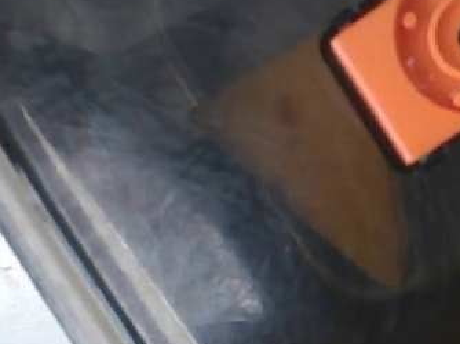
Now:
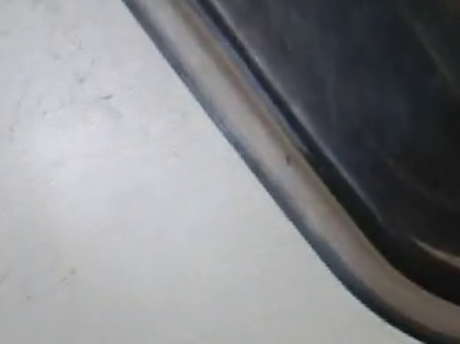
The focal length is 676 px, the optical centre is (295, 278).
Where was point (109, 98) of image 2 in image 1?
[10, 269]
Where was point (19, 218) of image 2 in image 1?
out of view
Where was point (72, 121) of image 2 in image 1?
out of view
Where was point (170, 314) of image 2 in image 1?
out of view
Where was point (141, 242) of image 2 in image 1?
out of view
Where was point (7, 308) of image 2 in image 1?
out of view
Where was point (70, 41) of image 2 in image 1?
out of view
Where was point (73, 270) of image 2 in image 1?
out of view
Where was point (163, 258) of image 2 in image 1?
out of view
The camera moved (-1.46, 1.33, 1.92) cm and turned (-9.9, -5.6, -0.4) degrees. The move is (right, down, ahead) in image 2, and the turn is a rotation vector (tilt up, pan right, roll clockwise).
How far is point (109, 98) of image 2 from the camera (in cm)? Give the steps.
In image 1: (10, 269)
Lens distortion: small
With the camera's turn undone = (10, 269) rotated by (9.9, 5.6, 0.4) degrees = (81, 151)
Parallax in y = 151 - 98 = 53 px
Pixels from centre = 151 - 278 = -127 px
Depth = (focal length × move down - pixels from centre × move ahead) / parallax = (676 × 1.33 - (-127) × 1.92) / 53 = (899.08 - (-243.84)) / 53 = 1142.92 / 53 = 21.6 cm
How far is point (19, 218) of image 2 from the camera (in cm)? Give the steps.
In image 1: out of view, so can't triangulate
Depth ≈ 24.9 cm
